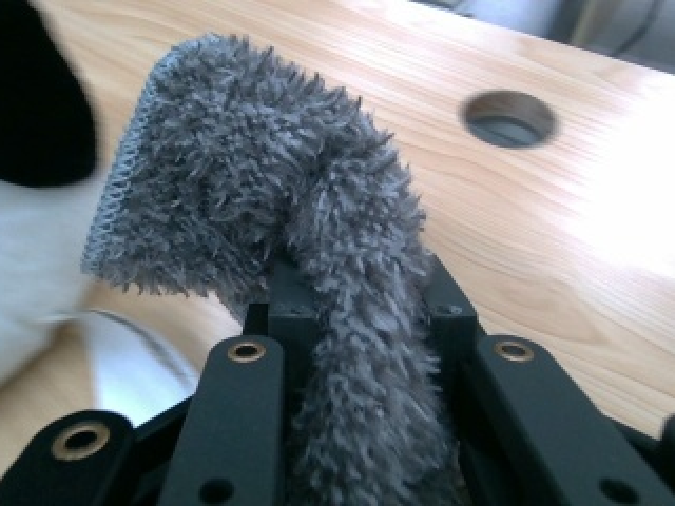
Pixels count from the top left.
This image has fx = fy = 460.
the spot at (76, 104) depth (from camera) (centimetres) = 13.6
depth at the spot at (635, 55) (centimetres) = 131.0
the spot at (481, 125) range from camera (centimetres) = 26.0
camera depth of the spot at (619, 273) (centimetres) = 18.9
dist the spot at (619, 273) to the spot at (579, 243) (centimetres) = 1.9
